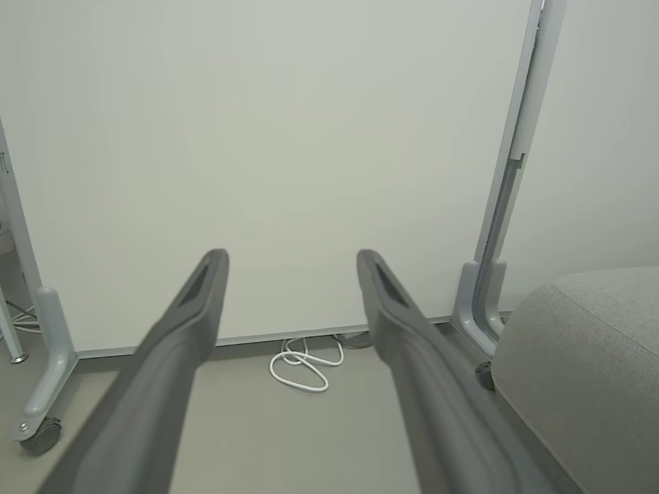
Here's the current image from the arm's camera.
* **the spot at (463, 221) depth value:** 825 mm
* **sensor-to-spot at (636, 296) distance:** 519 mm
* **the seat at (642, 359) depth value:** 438 mm
* **est. distance the spot at (22, 154) to the seat at (642, 359):** 975 mm
* **the spot at (22, 154) vs the spot at (322, 326) nearer:** the spot at (22, 154)
